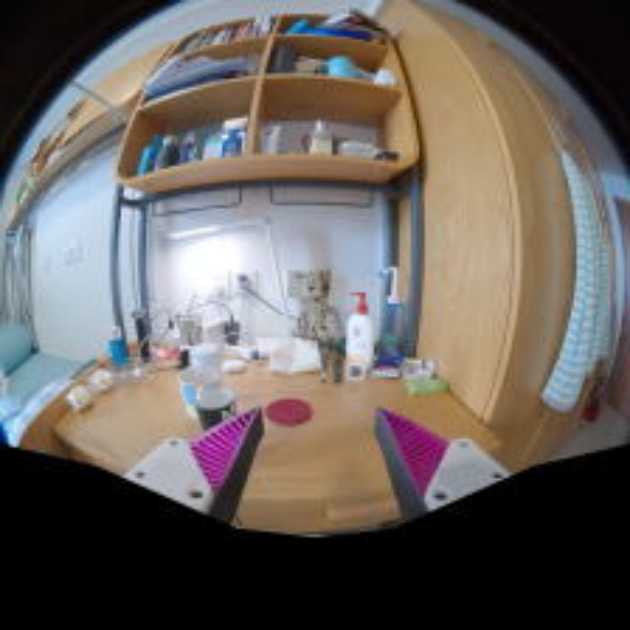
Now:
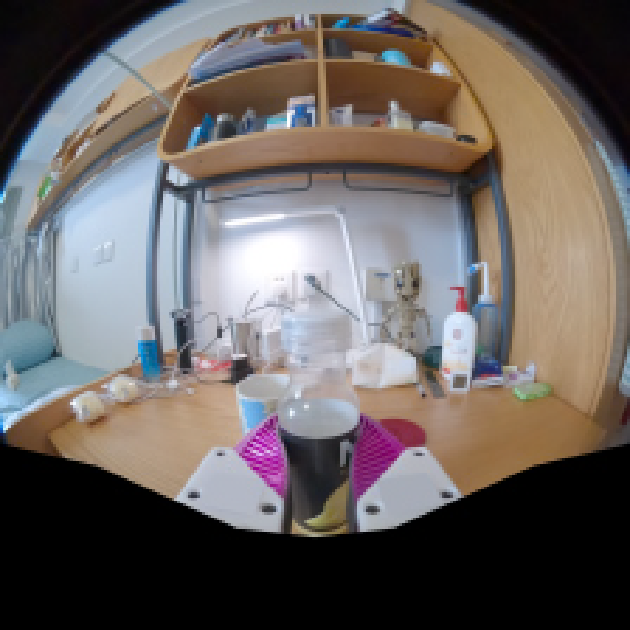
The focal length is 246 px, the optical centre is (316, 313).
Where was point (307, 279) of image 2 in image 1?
[240, 279]
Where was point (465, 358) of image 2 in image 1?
[364, 352]
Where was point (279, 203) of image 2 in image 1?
[216, 216]
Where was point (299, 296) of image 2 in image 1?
[234, 293]
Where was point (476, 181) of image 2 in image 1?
[399, 191]
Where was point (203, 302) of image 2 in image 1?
[157, 299]
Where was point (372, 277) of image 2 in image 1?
[293, 277]
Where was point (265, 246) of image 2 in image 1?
[206, 250]
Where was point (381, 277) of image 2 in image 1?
[300, 278]
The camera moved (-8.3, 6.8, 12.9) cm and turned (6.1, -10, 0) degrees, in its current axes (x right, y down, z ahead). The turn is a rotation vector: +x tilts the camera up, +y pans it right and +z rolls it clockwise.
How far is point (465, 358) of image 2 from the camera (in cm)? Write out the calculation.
In image 1: (364, 352)
Lens distortion: too large to triangulate
Estimated depth ~ 43.2 cm
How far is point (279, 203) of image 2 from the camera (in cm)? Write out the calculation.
In image 1: (216, 216)
Lens distortion: too large to triangulate
Estimated depth ~ 66.8 cm
